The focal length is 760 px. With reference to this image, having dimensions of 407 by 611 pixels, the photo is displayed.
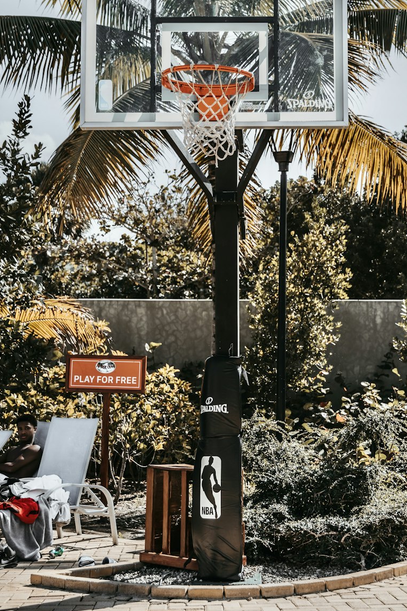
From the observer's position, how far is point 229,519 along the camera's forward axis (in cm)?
590

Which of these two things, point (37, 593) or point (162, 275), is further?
point (162, 275)

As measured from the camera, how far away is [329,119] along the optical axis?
677cm

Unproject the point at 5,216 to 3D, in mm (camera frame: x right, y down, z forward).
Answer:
(-2249, -1007, 8657)

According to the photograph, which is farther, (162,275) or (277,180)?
(277,180)

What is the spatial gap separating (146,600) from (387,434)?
3610mm

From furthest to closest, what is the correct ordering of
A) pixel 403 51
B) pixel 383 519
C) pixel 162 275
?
1. pixel 162 275
2. pixel 403 51
3. pixel 383 519

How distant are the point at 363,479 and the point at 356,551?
76cm

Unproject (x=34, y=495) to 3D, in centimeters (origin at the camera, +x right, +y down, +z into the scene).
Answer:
(-154, 173, 707)

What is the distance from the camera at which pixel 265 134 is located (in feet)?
21.7

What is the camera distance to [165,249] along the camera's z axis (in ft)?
62.0

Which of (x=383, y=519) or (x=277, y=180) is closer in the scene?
(x=383, y=519)

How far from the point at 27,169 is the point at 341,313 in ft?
24.4

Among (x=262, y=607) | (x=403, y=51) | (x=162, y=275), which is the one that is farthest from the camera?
(x=162, y=275)

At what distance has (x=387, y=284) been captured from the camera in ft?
74.0

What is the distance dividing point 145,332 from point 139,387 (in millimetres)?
5709

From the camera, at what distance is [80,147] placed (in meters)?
9.78

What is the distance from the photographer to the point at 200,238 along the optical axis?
11570 mm

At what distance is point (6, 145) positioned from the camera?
875 cm

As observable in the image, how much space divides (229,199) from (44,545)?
3.59 meters

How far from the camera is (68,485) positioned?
7.45 meters

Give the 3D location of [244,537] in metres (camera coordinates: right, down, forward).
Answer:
(0.34, 1.88, 6.28)

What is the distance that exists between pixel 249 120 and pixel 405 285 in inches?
602
